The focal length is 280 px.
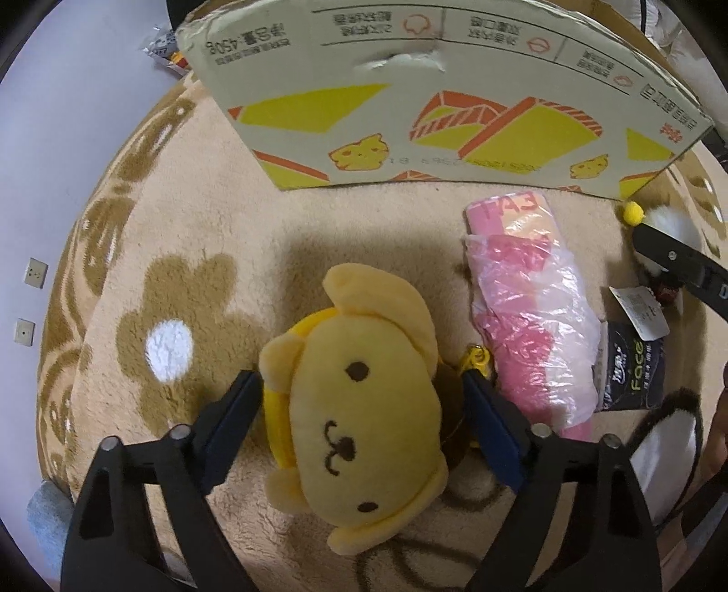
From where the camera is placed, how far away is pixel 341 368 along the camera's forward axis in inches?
3.27

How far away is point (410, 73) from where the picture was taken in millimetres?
69

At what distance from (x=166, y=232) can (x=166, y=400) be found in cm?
11.0

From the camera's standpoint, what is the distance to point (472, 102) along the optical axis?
0.261 feet

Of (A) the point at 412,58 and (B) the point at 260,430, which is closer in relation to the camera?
(A) the point at 412,58

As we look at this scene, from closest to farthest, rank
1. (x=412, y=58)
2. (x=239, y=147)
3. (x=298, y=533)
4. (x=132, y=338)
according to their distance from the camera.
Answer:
1. (x=412, y=58)
2. (x=298, y=533)
3. (x=132, y=338)
4. (x=239, y=147)

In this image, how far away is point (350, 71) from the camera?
0.069m

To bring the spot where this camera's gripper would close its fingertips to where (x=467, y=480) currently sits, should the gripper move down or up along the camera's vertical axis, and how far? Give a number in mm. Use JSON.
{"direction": "down", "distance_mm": 51}

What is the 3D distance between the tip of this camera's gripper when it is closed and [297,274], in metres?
0.056

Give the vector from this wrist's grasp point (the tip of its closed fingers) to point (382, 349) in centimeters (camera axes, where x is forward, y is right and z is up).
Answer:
(-4.5, 0.7, 1.9)

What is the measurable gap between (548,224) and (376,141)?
89mm

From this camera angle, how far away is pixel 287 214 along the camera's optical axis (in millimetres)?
146

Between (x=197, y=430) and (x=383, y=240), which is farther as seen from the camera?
(x=383, y=240)

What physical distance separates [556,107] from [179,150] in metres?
0.251

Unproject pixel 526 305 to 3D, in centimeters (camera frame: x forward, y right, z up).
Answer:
(10.3, 6.9, -0.4)

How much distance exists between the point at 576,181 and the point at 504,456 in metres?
0.151

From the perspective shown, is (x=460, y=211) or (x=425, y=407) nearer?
(x=425, y=407)

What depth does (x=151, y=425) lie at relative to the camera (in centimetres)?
12.0

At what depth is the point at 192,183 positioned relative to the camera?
0.160 metres

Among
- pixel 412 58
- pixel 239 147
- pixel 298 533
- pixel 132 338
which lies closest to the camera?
pixel 412 58

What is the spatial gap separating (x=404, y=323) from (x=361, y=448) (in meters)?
0.043

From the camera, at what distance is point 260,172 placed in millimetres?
154

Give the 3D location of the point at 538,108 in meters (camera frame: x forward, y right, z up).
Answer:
(0.074, 0.070, 0.074)

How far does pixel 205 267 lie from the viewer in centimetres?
14.3

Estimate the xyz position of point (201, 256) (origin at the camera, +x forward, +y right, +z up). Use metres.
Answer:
(0.146, -0.093, 0.024)

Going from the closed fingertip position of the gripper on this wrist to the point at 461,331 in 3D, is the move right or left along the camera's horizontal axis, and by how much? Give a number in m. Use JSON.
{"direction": "right", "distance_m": 0.047}

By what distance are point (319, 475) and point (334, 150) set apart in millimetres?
127
